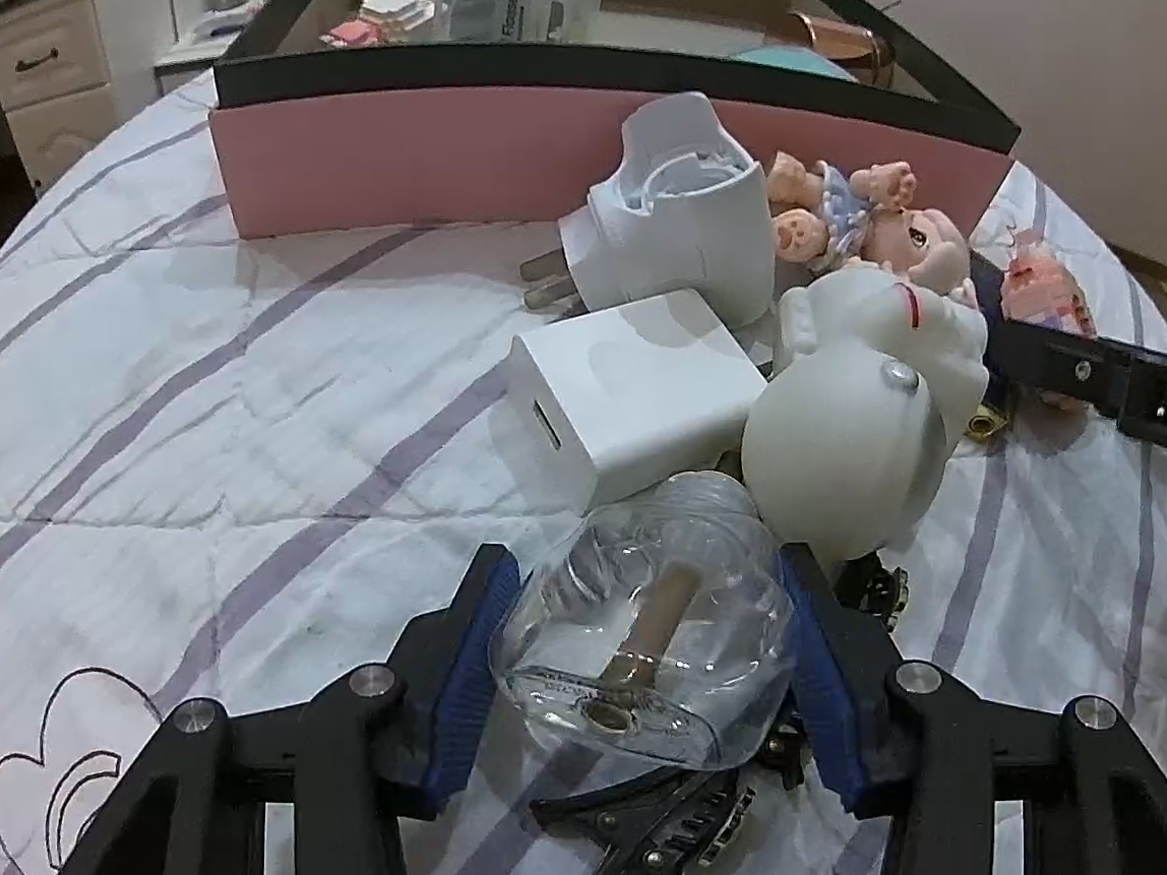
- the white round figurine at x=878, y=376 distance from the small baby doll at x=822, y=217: 0.083 m
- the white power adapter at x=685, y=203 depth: 0.142 m
